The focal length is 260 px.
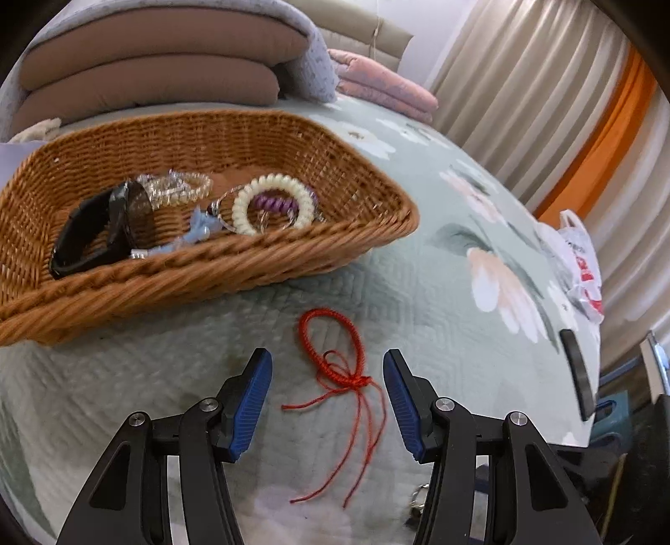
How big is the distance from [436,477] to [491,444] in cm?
2.6

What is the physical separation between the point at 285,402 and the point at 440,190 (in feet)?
1.439

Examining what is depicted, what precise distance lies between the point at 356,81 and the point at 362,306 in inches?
46.92

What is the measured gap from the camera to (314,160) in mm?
220

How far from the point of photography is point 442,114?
158.4 cm

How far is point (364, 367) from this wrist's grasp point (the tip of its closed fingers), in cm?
3.2

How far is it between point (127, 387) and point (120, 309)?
6.0cm

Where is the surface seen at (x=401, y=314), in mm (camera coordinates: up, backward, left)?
(-21, -189, -54)

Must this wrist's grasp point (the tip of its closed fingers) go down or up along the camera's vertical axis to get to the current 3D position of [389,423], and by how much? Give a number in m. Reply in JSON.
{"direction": "down", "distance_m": 0.044}

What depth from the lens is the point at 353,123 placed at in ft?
1.771

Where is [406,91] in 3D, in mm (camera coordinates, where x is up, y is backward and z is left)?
(972, -976, -384)

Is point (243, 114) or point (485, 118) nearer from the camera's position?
point (243, 114)

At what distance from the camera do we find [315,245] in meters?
0.108

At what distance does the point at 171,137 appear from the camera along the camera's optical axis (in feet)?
0.538

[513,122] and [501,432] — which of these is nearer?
[501,432]

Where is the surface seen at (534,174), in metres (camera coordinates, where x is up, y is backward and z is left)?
(0.711, -1.138, -1.294)

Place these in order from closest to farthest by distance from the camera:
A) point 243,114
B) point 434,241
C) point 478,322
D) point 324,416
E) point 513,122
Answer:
point 324,416 < point 243,114 < point 478,322 < point 434,241 < point 513,122

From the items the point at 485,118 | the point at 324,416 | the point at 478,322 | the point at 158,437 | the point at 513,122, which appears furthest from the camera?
the point at 485,118

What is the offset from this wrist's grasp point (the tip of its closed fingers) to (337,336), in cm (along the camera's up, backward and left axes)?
(0.5, -2.6, -0.5)

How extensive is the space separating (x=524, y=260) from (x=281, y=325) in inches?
18.78

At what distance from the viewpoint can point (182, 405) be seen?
0.101 meters

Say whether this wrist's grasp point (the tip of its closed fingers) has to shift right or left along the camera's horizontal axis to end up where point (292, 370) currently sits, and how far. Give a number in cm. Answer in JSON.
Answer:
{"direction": "left", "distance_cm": 2.0}

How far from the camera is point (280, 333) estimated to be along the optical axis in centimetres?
14.5

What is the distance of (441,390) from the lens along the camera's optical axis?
0.518 ft

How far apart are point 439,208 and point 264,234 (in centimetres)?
33.2

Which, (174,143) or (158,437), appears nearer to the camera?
(158,437)

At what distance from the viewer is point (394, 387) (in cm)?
10.1
